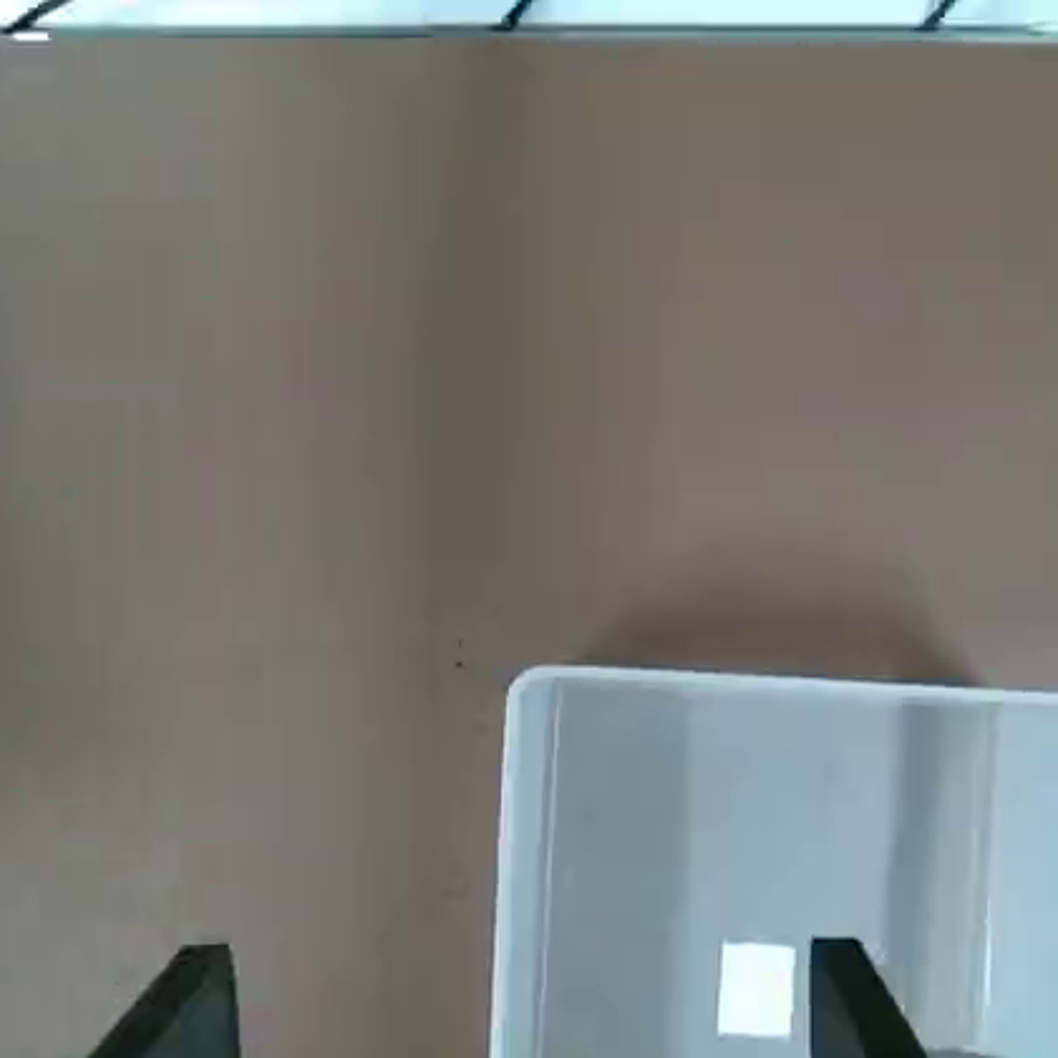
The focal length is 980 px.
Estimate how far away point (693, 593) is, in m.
0.468
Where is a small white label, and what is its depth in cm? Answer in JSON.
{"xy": [759, 968], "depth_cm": 47.3}
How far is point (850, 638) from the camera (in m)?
0.468
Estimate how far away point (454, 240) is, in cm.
46.4
